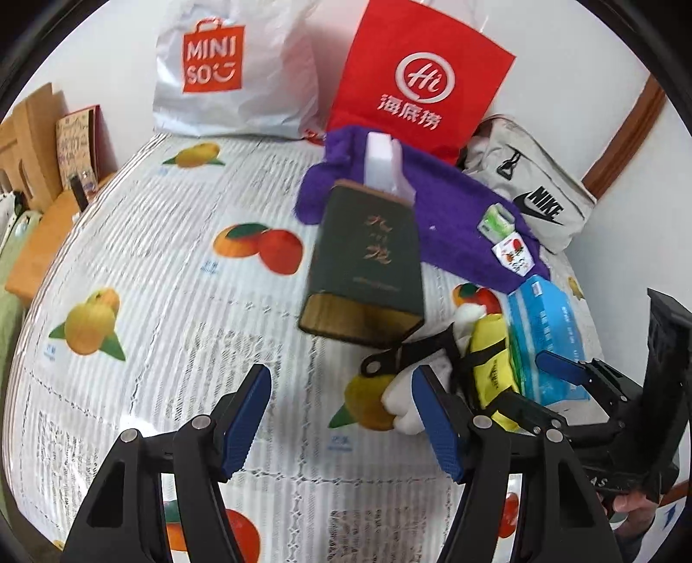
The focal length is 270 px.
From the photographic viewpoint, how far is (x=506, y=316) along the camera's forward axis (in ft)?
0.941

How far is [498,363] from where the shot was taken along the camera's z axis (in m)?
0.198

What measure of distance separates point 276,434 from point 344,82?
43.5cm

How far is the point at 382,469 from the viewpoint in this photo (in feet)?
0.535

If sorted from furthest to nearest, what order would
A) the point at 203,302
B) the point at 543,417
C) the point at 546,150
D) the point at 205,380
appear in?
the point at 546,150
the point at 203,302
the point at 205,380
the point at 543,417

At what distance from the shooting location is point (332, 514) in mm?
138

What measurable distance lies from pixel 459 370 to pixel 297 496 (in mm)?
146

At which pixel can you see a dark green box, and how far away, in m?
[368, 264], 0.171 m

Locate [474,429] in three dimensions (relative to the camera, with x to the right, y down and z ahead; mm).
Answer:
(42, 40, 69)

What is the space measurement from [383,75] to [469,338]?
364 mm

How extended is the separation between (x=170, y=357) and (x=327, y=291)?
0.124 meters

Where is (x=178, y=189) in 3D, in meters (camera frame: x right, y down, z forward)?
(-0.181, -0.124, 0.237)

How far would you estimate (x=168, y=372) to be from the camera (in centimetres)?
15.5

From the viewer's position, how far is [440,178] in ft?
1.275

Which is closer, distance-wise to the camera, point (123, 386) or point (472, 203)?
point (123, 386)

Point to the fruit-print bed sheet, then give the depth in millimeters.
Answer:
(173, 282), 188 millimeters

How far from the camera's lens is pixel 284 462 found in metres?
0.149

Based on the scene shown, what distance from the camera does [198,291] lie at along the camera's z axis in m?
0.192
